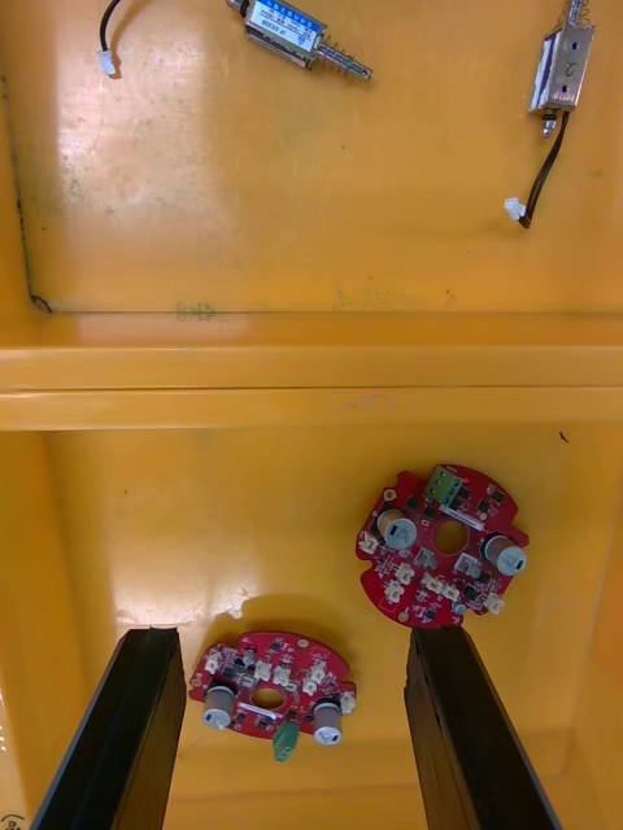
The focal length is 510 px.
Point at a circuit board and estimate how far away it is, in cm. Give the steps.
Pixel: (409, 572)
Edge pixels: (402, 623), (481, 474)
Size in the image = √((481 - 402)² + (623 - 474)²) = 169 px
Actual size ≈ 9.1 cm
Depth = focal length × actual size / size in the image = 510 × 9.1 / 169 = 27.5 cm
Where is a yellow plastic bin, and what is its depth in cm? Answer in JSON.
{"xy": [245, 304], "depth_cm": 23.8}
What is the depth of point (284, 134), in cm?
21.8
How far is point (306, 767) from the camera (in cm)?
31.9
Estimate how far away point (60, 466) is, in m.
0.25
